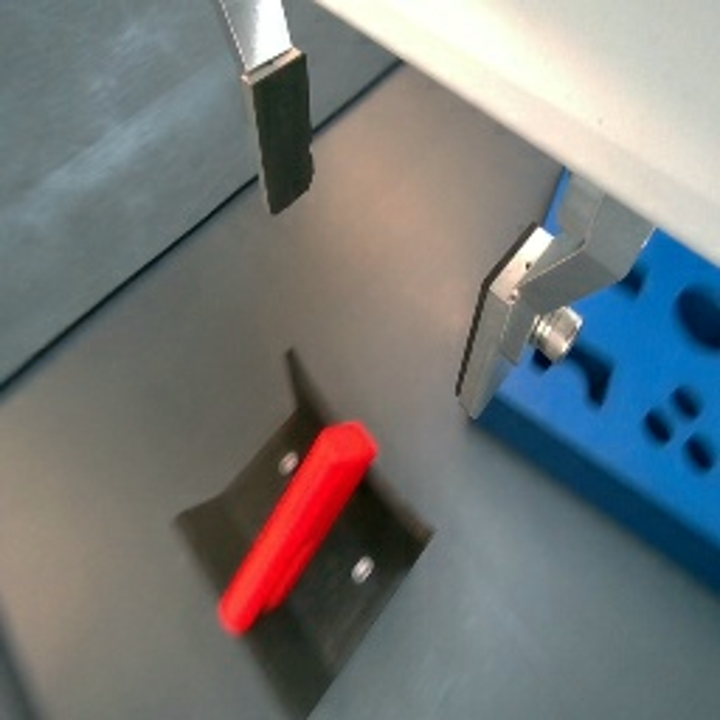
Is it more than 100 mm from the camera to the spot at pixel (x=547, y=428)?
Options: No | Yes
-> Yes
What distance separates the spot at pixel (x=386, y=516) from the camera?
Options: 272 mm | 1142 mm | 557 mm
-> 272 mm
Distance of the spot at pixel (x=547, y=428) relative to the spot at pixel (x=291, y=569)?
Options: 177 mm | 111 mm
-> 177 mm
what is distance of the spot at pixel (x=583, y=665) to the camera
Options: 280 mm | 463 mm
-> 280 mm
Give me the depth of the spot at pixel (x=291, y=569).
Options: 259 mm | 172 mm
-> 259 mm
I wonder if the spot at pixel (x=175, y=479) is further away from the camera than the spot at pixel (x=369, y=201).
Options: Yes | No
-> No
